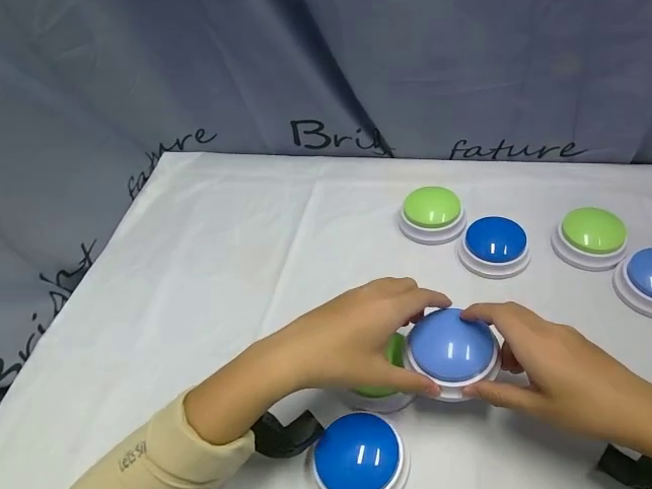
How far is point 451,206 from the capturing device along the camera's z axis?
1.950 ft

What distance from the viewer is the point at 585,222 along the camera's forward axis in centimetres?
53.7

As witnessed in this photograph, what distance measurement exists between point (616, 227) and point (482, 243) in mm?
160

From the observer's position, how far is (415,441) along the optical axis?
1.488 feet

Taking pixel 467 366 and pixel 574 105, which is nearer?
pixel 467 366

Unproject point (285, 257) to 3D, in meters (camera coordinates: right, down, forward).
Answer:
(-0.048, 0.017, 0.620)

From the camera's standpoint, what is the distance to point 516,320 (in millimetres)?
360

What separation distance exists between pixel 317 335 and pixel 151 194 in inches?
18.04

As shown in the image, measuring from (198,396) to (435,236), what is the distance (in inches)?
13.46

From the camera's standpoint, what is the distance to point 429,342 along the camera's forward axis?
420 millimetres

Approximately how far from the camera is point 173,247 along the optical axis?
660 mm

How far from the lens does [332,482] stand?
43.2 centimetres

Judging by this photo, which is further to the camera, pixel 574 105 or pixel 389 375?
pixel 574 105

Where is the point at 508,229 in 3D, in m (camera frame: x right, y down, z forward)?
(0.216, -0.019, 0.546)

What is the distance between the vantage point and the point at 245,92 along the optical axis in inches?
25.54

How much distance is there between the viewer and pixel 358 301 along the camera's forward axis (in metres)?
0.383

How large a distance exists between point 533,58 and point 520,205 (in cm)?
20.6

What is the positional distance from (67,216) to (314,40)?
369 millimetres

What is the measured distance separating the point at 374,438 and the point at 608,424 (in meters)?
0.208

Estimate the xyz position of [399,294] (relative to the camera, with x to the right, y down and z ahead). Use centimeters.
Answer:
(6.0, 4.5, 39.0)
